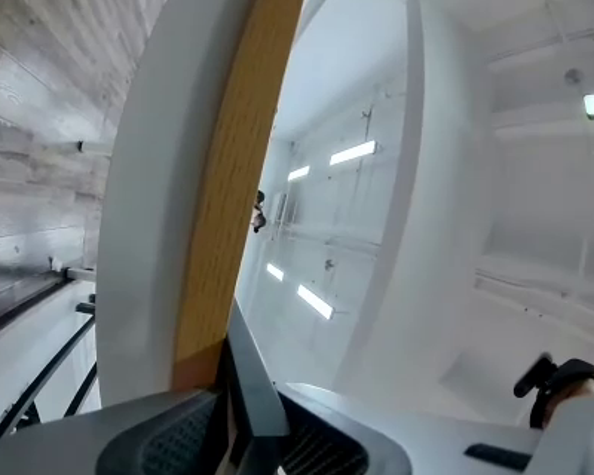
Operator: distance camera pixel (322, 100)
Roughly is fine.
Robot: Pixel (322, 100) sits about 501 centimeters away.
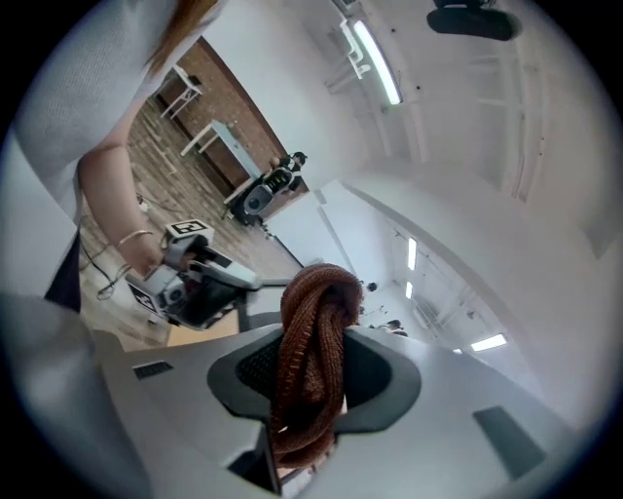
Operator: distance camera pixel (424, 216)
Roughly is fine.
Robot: Pixel (424, 216) sits about 151 centimeters away.
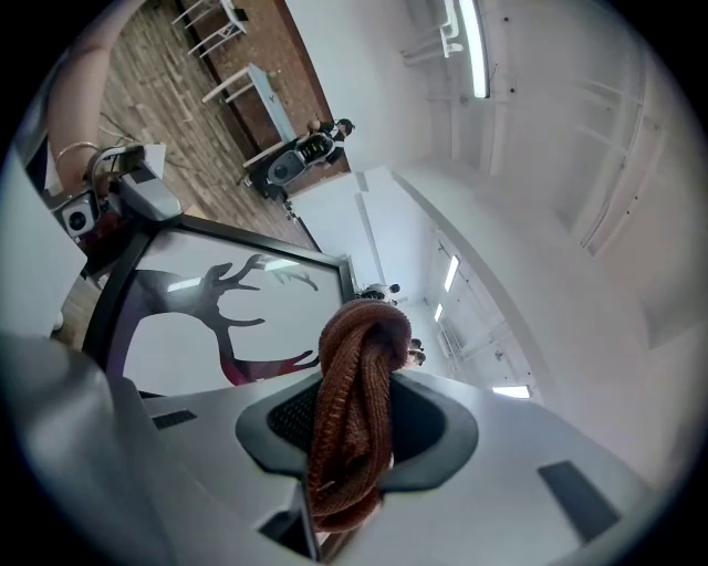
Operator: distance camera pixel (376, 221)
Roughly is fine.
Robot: Pixel (376, 221) sits about 414 centimeters away.
